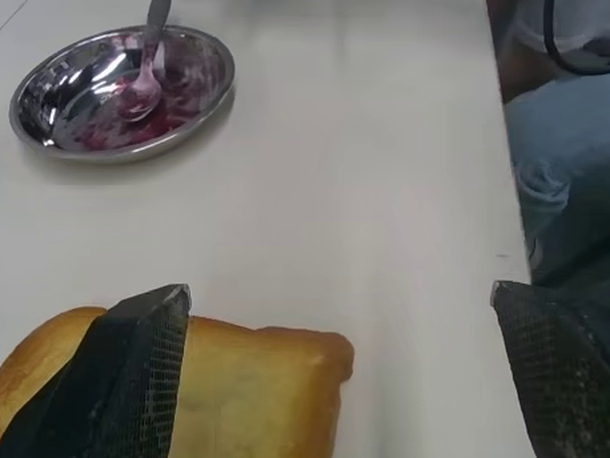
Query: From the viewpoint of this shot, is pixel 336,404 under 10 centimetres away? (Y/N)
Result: N.
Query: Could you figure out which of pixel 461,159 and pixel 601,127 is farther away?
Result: Pixel 601,127.
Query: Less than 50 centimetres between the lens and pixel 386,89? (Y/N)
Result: Y.
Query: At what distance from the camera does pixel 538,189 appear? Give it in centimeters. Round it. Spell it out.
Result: Eighty centimetres.
